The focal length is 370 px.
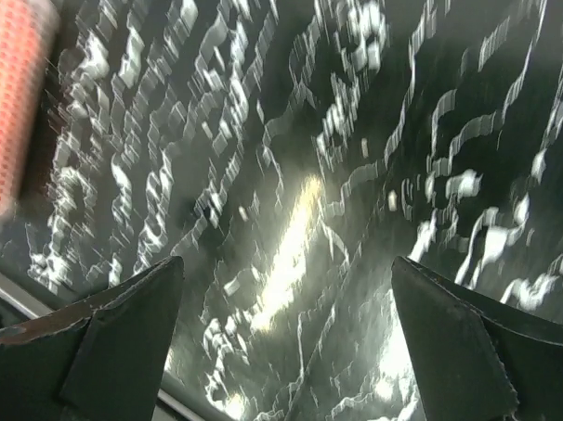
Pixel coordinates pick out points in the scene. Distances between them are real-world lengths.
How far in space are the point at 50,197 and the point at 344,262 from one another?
1.206ft

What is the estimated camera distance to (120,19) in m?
0.39

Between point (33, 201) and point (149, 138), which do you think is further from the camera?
point (33, 201)

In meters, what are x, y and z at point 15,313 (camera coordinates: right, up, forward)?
(-0.348, -0.136, 0.476)

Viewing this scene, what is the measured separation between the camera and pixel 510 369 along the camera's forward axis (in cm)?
6.9

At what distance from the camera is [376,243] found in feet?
0.95

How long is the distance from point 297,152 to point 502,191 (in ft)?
0.52

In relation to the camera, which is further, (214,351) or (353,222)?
(214,351)

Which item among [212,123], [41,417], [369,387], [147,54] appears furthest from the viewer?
[147,54]

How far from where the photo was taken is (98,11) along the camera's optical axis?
0.40 metres

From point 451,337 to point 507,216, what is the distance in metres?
0.20

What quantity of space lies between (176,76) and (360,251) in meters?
0.25

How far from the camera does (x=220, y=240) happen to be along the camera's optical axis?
350mm

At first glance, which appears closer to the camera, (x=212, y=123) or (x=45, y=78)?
(x=212, y=123)

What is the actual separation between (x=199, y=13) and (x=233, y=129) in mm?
119

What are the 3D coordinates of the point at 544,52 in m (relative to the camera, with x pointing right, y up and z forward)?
(0.178, 0.107, 0.241)

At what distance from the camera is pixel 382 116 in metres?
0.28

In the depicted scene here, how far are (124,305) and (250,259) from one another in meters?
0.24

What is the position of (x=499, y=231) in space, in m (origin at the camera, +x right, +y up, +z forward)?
(0.156, -0.015, 0.255)

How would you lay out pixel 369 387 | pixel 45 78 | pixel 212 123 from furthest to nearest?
1. pixel 45 78
2. pixel 212 123
3. pixel 369 387

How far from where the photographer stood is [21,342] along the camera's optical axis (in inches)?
2.66

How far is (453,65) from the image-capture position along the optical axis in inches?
10.38

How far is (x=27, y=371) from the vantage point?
0.06 meters
